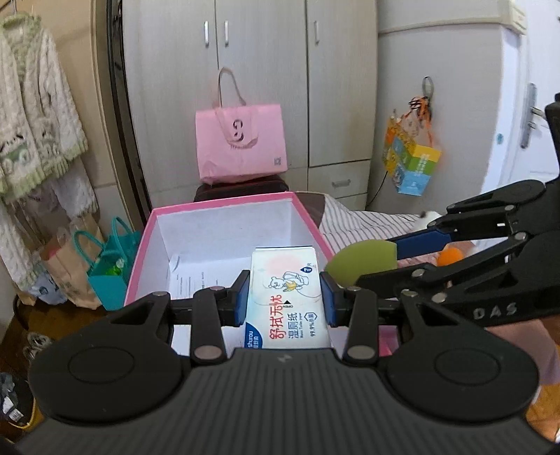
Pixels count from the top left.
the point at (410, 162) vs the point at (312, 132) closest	the point at (410, 162)
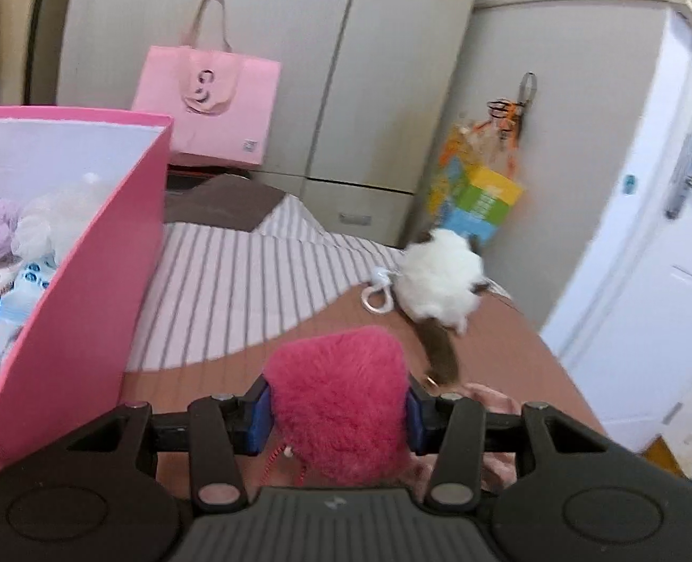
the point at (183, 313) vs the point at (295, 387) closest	the point at (295, 387)
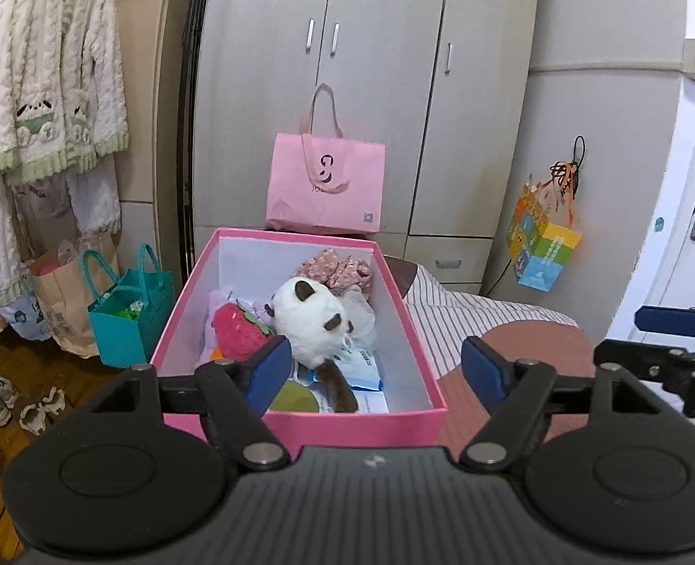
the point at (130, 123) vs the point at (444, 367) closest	the point at (444, 367)
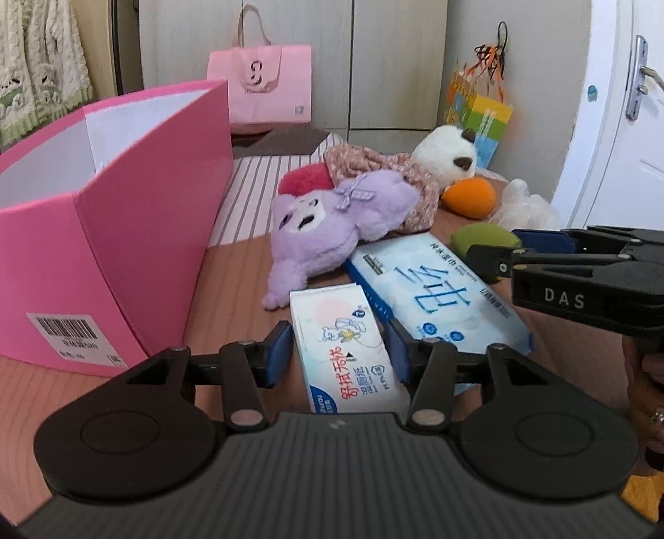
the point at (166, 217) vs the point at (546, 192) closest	the point at (166, 217)
